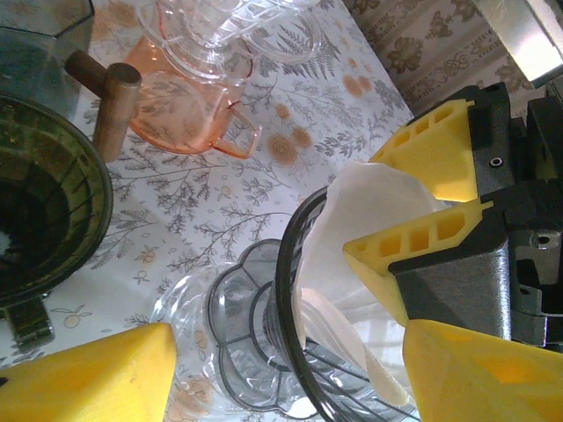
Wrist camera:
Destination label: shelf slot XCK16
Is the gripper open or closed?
The gripper looks open, with a wide gap between its yellow fingers.
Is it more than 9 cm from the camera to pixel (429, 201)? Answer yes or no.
yes
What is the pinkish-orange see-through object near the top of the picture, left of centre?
a glass pitcher with a handle
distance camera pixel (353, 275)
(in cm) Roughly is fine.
approximately 16 cm
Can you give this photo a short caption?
Robot gripper above glassware on a floral tablecloth
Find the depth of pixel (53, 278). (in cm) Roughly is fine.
approximately 15 cm
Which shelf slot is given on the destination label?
XCK16
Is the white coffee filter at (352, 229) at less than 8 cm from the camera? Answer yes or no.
no
